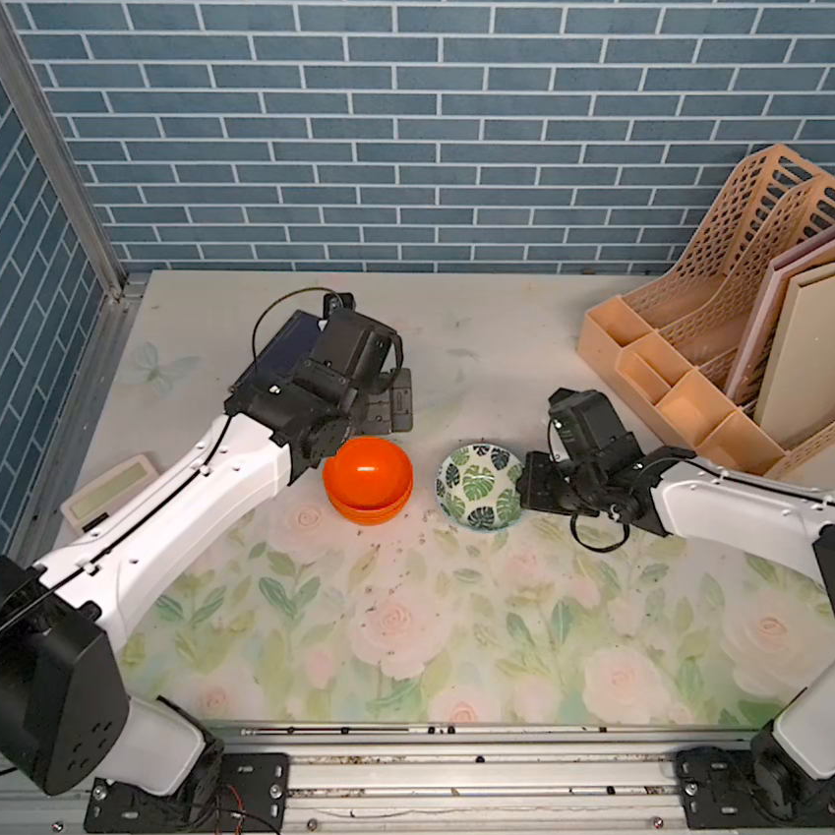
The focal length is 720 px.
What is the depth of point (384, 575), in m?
0.904
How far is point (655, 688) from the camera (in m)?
0.825
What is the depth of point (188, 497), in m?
0.495
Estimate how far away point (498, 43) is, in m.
0.955
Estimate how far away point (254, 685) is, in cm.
82.3
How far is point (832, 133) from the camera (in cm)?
106.4
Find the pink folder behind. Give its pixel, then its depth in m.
(746, 374), 0.940 m
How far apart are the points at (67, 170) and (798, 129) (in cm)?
107.9
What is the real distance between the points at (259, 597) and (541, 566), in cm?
35.2
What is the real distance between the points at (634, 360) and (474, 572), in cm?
38.2
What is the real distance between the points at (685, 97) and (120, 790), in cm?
108.4
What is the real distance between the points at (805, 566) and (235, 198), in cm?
92.9
